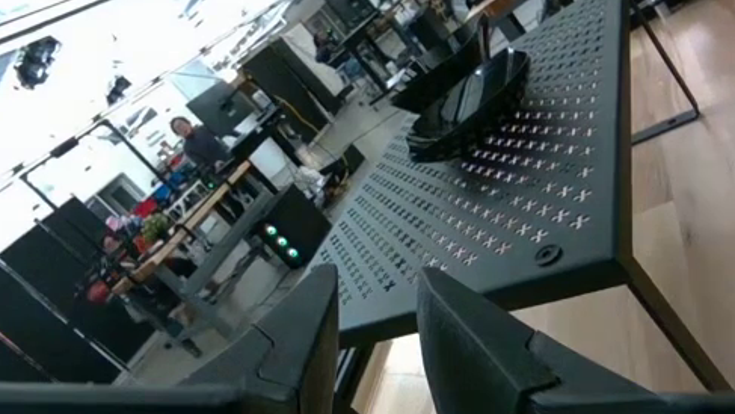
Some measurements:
please estimate depth for point <116, 53>
(A) 6.4 m (B) 2.1 m (C) 3.7 m

(C) 3.7 m

Depth reading at point <184, 9>?
(A) 1.0 m (B) 1.6 m (C) 2.5 m (D) 3.9 m

(D) 3.9 m

Based on this photo, what's the distance between point <184, 9> and point <201, 248>?
(A) 3.2 m (B) 1.9 m (C) 1.2 m

(B) 1.9 m

Which one is closer up, point <553, 83> or point <201, 248>?
(A) point <201, 248> (B) point <553, 83>

(B) point <553, 83>

